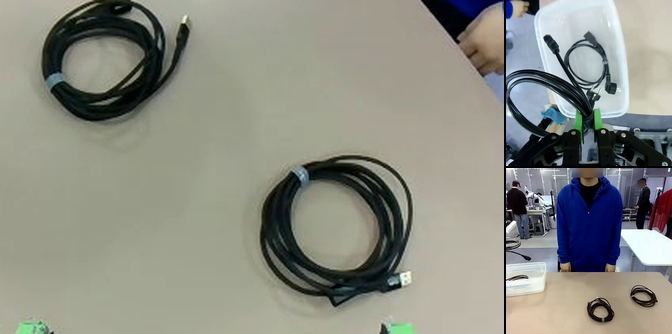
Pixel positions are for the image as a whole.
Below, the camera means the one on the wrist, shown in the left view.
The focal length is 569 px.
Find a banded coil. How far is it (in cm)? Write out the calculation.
Location: (145, 47)
Opposite edges: (46, 36), (167, 80)
Apparent size = √((167 − 46)² + (80 − 36)²) = 129 px
Real size ≈ 13.1 cm
Depth = focal length × real size ÷ apparent size = 569 × 13.1 ÷ 129 = 57.8 cm
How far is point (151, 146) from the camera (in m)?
0.53
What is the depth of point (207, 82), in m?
0.57
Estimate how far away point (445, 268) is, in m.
0.52
